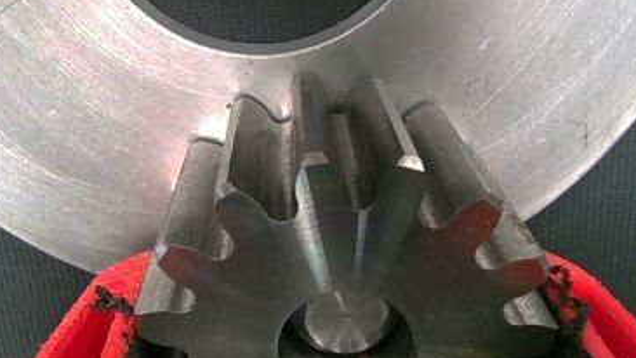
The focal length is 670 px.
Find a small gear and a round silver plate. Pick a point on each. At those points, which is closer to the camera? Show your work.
Small gear: at (346, 275), depth ≈ 7.3 cm
Round silver plate: at (543, 7), depth ≈ 9.5 cm
Comparison: 7.3 < 9.5
Closer to the camera: small gear
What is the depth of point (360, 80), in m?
0.097
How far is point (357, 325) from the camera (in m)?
0.082
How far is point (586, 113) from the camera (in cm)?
10.1
